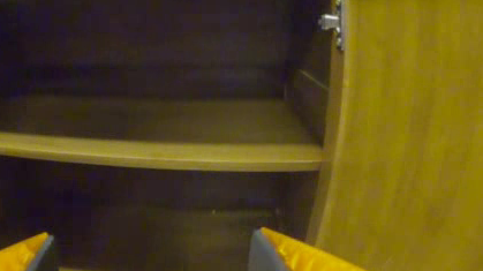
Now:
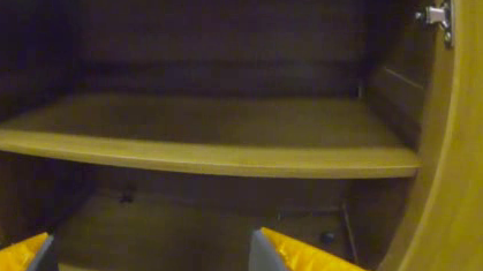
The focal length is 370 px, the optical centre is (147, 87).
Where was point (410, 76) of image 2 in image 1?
[318, 78]
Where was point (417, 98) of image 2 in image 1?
[323, 98]
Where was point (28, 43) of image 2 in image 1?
out of view
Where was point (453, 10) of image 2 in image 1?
[343, 18]
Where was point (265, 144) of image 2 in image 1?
[181, 140]
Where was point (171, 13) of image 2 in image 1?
[105, 19]
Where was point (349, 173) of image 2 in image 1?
[256, 165]
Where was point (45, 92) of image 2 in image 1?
out of view
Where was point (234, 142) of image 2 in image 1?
[153, 138]
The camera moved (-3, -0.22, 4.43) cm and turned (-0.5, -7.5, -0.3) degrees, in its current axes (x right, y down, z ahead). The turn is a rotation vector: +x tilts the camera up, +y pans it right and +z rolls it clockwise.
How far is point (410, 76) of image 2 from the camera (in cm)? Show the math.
Same point in image 1: (318, 78)
Lens distortion: too large to triangulate
Estimated depth ≈ 32.4 cm
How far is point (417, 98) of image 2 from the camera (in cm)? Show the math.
Same point in image 1: (323, 98)
Lens distortion: too large to triangulate
Estimated depth ≈ 30.3 cm
